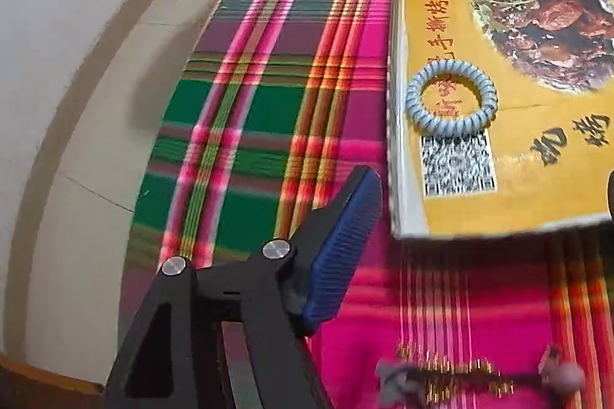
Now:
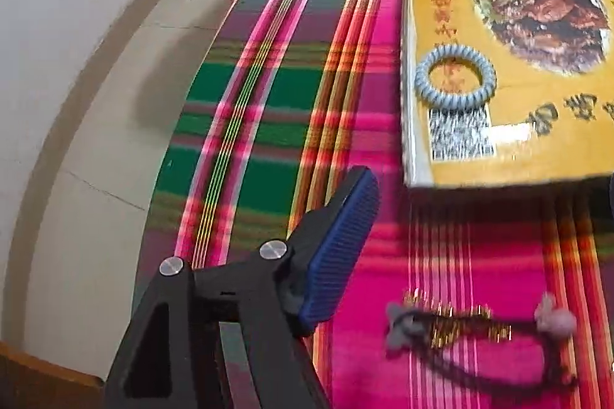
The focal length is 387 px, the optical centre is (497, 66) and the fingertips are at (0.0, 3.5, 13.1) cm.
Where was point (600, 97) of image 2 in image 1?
[613, 118]
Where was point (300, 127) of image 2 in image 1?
[281, 154]
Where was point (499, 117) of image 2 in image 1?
[500, 144]
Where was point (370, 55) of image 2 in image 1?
[357, 71]
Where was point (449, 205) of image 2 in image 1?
[444, 250]
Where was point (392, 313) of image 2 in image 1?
[384, 371]
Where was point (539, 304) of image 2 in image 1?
[544, 355]
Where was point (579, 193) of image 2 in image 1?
[589, 230]
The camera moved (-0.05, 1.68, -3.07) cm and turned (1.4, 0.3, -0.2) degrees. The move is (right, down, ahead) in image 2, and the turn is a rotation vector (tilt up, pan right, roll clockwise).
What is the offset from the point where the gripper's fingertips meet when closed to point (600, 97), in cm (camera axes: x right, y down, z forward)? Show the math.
In image 1: (613, 118)
Lens distortion: small
Without the rotation = (613, 118) rotated by (-1.4, -0.3, 0.2) degrees = (611, 128)
Disparity in y = 128 - 97 = 31 px
Pixels from centre = 128 - 66 = 62 px
Depth = (focal length · move down - pixels from centre · move ahead) / disparity = (387 · 1.68 - 62 · (-3.07)) / 31 = (650.16 - (-190.34)) / 31 = 840.5 / 31 = 27.1 cm
Right of the camera ≈ 7.4 cm
Down from the camera ≈ 2.2 cm
From the fingertips = (right, down, depth) - fingertips = (7.4, 2.2, 27.1) - (0.0, 3.5, 13.1) = (7.4, -1.3, 14.0) cm
Between the fingers? no
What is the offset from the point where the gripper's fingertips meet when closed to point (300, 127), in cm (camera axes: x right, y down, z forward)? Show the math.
In image 1: (281, 154)
Lens distortion: too large to triangulate
Depth ≈ 22.4 cm
Right of the camera ≈ -12.6 cm
Down from the camera ≈ 3.9 cm
From the fingertips = (right, down, depth) - fingertips = (-12.6, 3.9, 22.4) - (0.0, 3.5, 13.1) = (-12.6, 0.4, 9.3) cm
Between the fingers? no
